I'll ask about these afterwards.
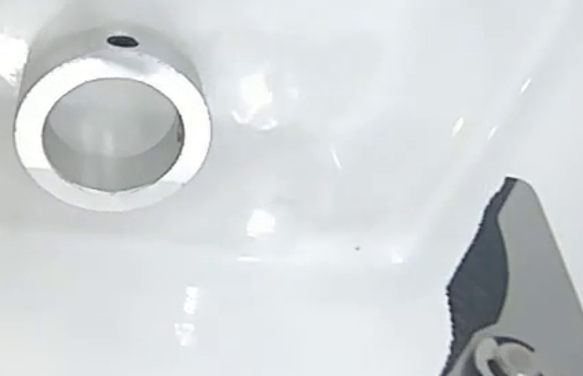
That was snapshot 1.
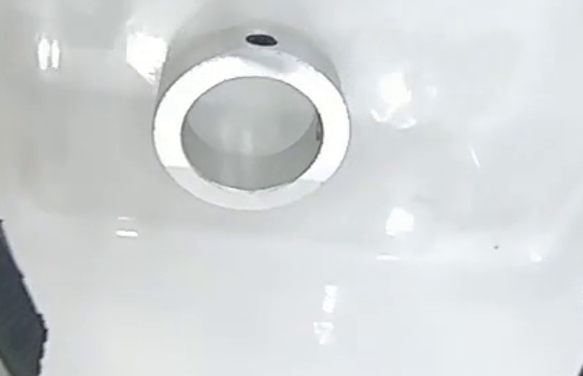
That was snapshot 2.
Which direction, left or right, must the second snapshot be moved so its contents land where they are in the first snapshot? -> left
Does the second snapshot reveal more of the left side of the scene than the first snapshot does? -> yes
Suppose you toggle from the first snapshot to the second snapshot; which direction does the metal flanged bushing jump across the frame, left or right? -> right
